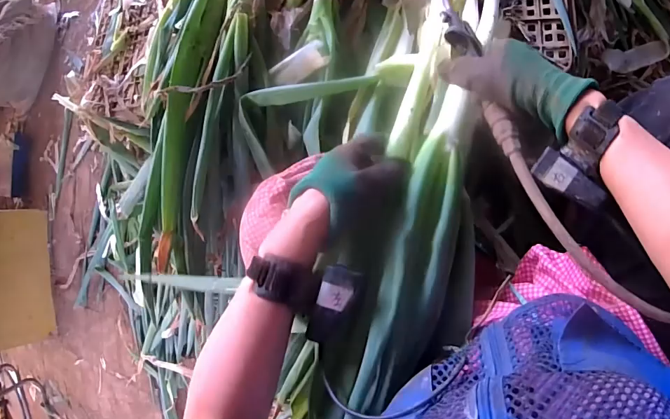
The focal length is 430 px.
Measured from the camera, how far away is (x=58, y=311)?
1.55 metres

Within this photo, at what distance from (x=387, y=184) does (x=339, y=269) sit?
0.10 meters

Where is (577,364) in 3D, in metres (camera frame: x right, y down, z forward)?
(0.159, 0.104, 0.242)

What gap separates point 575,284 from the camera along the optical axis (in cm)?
40.3

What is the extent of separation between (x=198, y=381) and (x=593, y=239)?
410 mm

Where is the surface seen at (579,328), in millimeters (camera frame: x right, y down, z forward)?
(175, 86, 267)

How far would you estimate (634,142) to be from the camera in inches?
11.07

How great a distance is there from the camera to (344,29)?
24.64 inches

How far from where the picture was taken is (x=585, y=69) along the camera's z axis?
2.391 feet

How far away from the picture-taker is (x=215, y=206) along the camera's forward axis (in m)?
0.70

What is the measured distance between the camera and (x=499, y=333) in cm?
37.0

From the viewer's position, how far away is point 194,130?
632 mm

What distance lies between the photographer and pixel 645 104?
13.94 inches

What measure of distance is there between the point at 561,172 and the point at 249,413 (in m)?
0.34

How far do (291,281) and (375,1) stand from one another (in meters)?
0.48

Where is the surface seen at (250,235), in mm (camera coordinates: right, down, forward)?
(-99, 29, 493)
